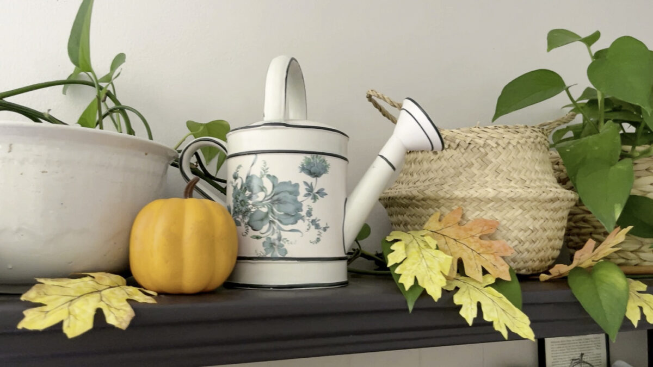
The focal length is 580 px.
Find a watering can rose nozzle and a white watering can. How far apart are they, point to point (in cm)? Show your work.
Watering can rose nozzle: at (388, 163), depth: about 69.5 cm
White watering can: at (301, 185), depth: about 64.6 cm
Gap in the image plane: about 10.7 cm
Depth gap = 69.5 - 64.6 = 4.9 cm
Total distance = sqrt(gap in the image plane^2 + depth gap^2) = sqrt(10.7^2 + 4.9^2) = 11.8 cm
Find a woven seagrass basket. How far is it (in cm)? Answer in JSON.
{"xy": [487, 187], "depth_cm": 74.2}
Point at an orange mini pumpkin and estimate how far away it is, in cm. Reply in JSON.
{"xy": [183, 244], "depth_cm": 57.3}
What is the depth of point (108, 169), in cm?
59.4
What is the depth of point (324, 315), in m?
0.581
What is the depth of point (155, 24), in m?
0.841
